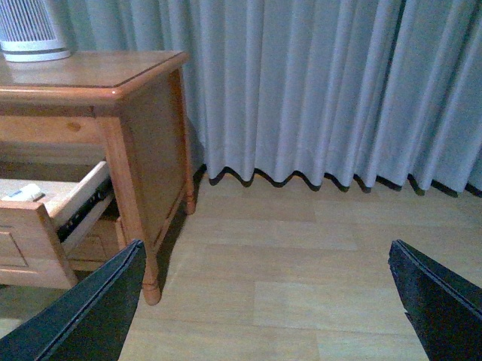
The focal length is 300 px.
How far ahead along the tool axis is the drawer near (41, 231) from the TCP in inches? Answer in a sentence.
In the gripper's forward direction, the gap from the tips to the drawer near (41, 231) measures 7.8 inches.
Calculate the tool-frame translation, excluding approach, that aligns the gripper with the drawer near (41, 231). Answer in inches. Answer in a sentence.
In gripper coordinates, pointing the fingers straight at the drawer near (41, 231) calls for a shift of 9.6 inches to the left and 6.1 inches down.
